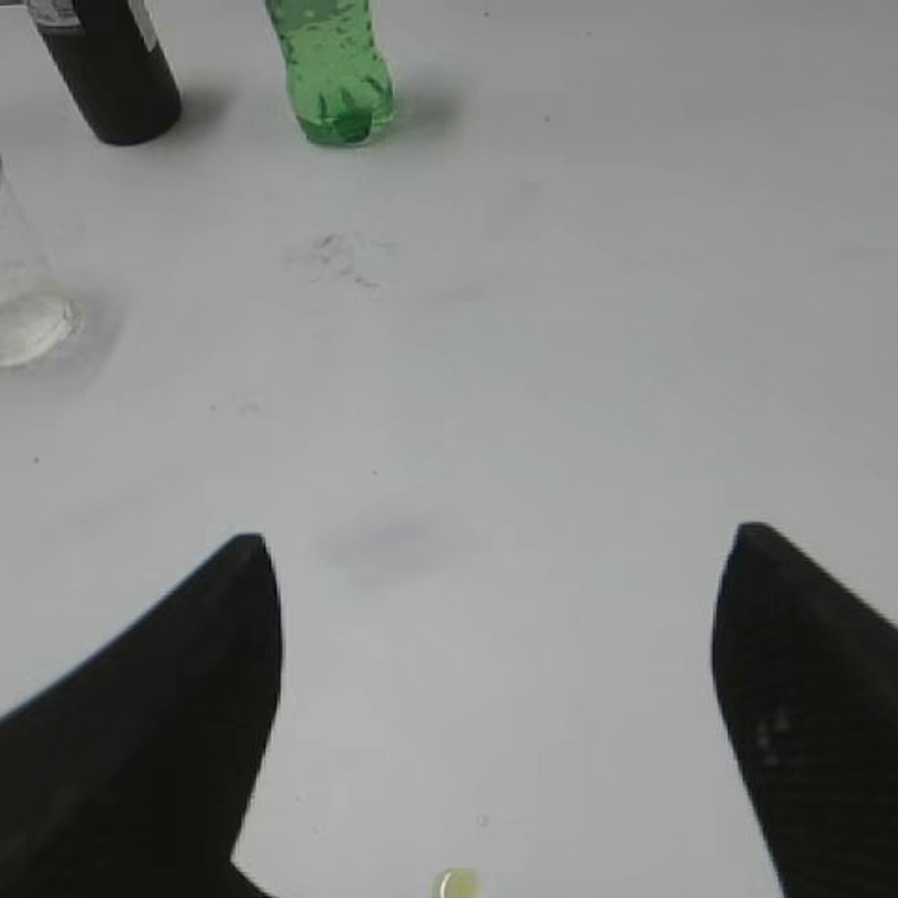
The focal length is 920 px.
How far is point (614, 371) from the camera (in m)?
0.426
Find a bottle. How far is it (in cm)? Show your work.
Location: (103, 45)
Endpoints: (66, 81), (156, 36)
Size in the image = √((156 - 66)² + (81 - 36)²) = 101 px
Physical size ≈ 5.8 cm
Depth = focal length × physical size / size in the image = 920 × 5.8 / 101 = 52.8 cm
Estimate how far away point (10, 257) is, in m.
0.424
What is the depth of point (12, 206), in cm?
42.3
